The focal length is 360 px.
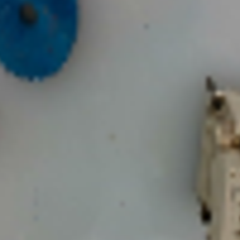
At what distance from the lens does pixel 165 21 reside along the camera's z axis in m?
0.285

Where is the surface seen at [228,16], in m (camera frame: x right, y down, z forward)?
(0.088, -0.084, 0.281)

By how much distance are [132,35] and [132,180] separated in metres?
0.130

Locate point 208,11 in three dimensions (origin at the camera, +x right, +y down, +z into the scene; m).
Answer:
(0.072, -0.087, 0.281)

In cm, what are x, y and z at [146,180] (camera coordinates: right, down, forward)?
(2.4, 5.5, 32.8)

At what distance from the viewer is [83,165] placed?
326mm

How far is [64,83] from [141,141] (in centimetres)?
8.4

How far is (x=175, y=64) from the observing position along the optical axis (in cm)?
29.6

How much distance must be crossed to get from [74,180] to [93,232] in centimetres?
6.1

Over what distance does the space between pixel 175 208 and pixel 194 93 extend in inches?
4.45

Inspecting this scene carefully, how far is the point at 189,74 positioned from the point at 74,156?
0.125 meters

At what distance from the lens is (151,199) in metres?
0.334

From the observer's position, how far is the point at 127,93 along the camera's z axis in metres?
0.304

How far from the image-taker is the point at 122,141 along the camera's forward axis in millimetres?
318

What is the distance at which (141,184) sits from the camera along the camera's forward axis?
33.0 centimetres

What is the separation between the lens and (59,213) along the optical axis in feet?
1.126

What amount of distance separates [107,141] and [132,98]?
0.146 ft

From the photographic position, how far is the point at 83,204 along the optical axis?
33.9 centimetres
